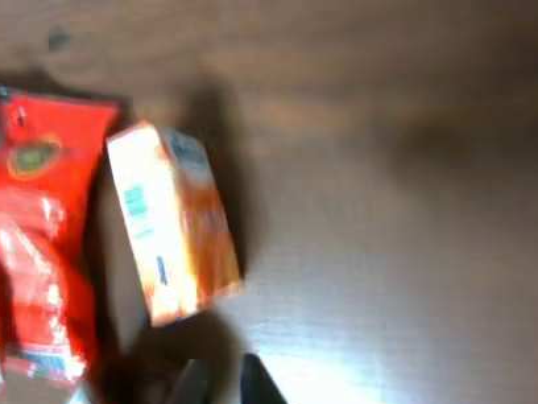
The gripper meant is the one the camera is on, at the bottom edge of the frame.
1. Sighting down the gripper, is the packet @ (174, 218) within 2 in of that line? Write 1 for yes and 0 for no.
1
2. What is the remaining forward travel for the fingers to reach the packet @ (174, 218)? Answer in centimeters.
8.0 cm.
